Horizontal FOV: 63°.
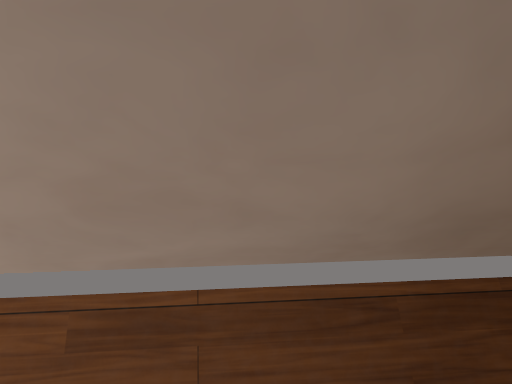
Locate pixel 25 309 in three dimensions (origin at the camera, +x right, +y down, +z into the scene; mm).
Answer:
(-734, 374, 1326)

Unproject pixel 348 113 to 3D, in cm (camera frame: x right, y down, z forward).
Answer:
(15.0, -12.7, 67.5)

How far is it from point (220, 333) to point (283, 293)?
0.250 m

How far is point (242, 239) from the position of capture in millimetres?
1210

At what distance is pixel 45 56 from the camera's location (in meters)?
0.522

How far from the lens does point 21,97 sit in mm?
589

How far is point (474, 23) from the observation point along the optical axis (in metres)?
0.518

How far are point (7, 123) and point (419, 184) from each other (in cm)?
81.6

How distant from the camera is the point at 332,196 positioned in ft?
3.188

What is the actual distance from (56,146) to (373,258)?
3.733 feet

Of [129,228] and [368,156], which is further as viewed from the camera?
[129,228]

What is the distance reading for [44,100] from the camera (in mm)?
598

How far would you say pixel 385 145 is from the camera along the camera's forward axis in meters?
0.775

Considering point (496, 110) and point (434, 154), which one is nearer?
point (496, 110)

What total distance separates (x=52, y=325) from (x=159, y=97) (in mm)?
1031

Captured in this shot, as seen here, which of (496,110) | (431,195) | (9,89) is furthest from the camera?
(431,195)

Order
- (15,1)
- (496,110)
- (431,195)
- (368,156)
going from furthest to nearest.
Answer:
(431,195), (368,156), (496,110), (15,1)

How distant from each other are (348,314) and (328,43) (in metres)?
1.103

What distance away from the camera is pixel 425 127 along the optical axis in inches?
28.64

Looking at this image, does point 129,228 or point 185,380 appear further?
point 185,380

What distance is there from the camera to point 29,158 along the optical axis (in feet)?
2.416

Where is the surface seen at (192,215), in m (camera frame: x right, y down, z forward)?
(-0.156, 0.058, 1.022)

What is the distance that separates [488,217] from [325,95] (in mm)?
805
